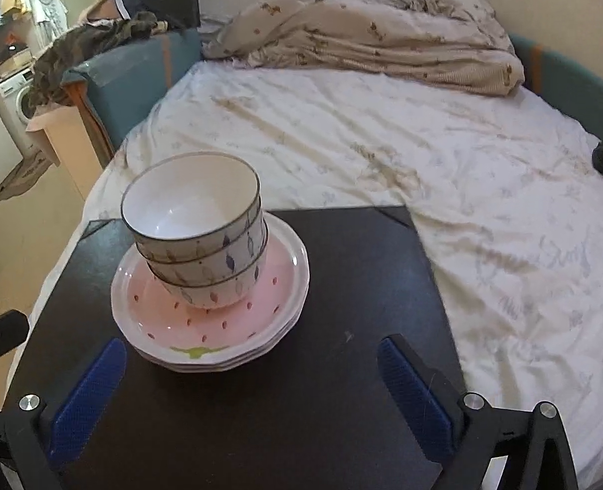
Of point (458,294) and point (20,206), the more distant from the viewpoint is point (20,206).
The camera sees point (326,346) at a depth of 27.7 cm.
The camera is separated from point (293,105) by 67.9 cm.
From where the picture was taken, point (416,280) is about 33.0 cm away.
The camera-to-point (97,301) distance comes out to 30.8 cm.
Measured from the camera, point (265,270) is 32.1 cm away.
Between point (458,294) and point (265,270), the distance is 21.5 cm.
